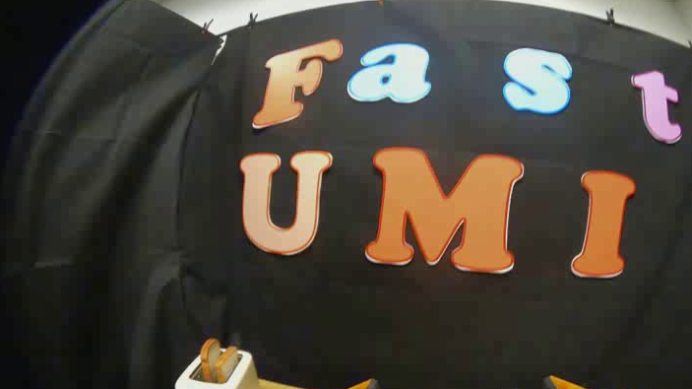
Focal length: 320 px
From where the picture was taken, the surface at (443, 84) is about 77.2 centimeters away.
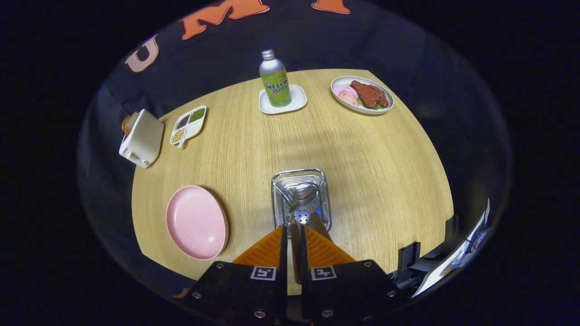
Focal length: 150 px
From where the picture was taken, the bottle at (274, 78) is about 28.3 centimeters away.
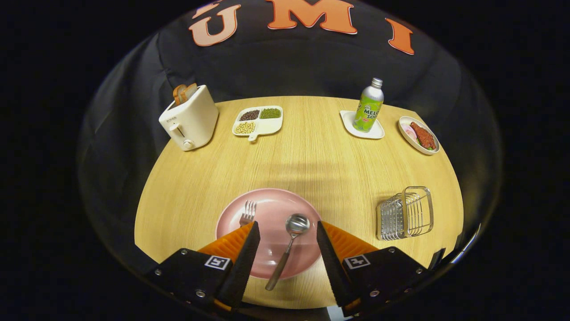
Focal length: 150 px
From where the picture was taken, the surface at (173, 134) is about 31.6 centimeters away.
